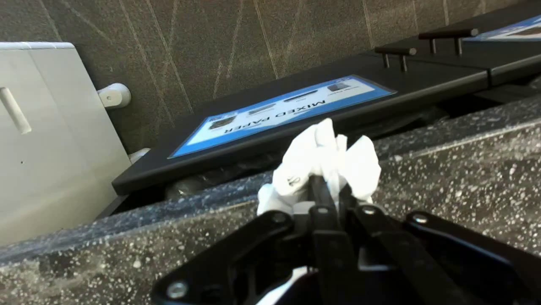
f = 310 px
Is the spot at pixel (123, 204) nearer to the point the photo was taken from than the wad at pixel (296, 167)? No
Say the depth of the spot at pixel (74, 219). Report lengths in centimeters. 74.6 cm
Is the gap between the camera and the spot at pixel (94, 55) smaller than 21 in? No
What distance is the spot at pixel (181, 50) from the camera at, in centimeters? 97.7 cm
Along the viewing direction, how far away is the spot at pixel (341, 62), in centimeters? 80.6 cm
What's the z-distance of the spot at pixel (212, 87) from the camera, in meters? 1.018 m
